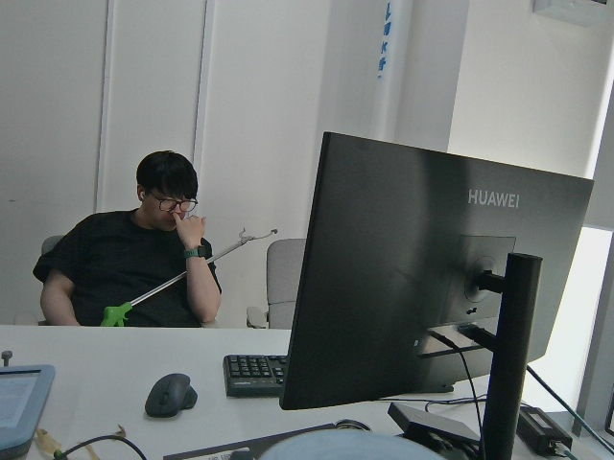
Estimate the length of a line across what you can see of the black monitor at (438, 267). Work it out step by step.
Real size: about 31.5 cm
Opposite edges: (418, 391), (458, 155)
Apparent size = sqrt((458 - 418)^2 + (391 - 155)^2) = 239 px
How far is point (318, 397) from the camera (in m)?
0.519
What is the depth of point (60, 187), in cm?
204.5
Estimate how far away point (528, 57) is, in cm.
179.4
